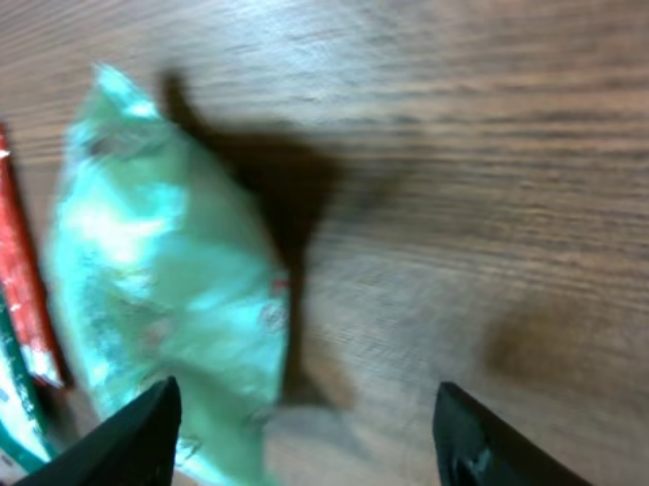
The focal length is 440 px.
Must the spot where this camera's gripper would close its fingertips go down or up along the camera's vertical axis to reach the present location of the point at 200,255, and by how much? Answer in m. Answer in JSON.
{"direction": "up", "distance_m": 0.032}

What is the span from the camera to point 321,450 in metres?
0.144

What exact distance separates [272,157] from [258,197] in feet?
0.043

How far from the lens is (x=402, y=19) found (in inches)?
3.41

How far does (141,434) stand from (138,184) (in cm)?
5.4

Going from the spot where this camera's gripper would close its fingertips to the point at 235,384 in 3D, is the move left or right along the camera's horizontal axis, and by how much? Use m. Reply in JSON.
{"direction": "left", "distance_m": 0.019}

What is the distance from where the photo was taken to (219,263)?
0.103 meters

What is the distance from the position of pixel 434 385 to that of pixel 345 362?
0.085ft

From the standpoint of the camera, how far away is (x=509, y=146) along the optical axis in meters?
0.084

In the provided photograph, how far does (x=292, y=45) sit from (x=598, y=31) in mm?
60

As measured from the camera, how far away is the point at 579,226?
3.24 inches

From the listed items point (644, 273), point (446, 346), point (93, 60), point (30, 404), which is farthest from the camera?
point (30, 404)

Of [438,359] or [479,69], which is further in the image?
[438,359]

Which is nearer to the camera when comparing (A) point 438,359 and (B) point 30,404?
(A) point 438,359

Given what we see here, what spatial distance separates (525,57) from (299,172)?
56 mm

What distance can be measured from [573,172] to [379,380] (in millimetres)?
71

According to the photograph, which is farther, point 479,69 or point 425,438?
point 425,438

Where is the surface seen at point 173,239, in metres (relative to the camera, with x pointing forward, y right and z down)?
(0.099, -0.035, -0.001)

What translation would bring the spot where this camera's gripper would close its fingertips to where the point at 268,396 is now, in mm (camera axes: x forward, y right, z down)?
(27, -12, 8)

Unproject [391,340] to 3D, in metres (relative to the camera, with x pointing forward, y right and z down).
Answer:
(0.114, 0.017, 0.025)

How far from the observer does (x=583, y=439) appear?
0.096 meters

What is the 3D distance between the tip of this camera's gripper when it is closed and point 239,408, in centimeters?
3.2

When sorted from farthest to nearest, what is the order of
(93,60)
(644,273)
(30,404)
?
(30,404) → (93,60) → (644,273)

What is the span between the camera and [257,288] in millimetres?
108

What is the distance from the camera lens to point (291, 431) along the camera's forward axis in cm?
15.0

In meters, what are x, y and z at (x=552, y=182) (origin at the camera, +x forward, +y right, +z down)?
(0.082, 0.042, -0.011)

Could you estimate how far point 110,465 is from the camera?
0.203 feet
